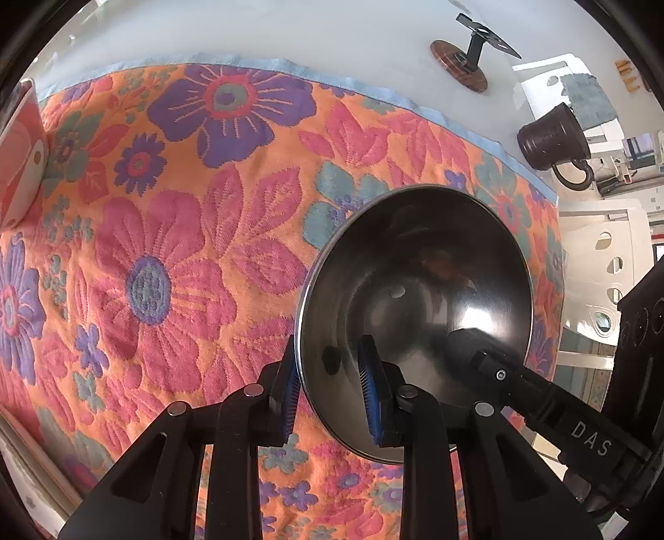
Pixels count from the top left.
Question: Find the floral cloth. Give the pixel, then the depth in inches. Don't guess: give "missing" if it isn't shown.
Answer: x=165, y=249, 4.5 in

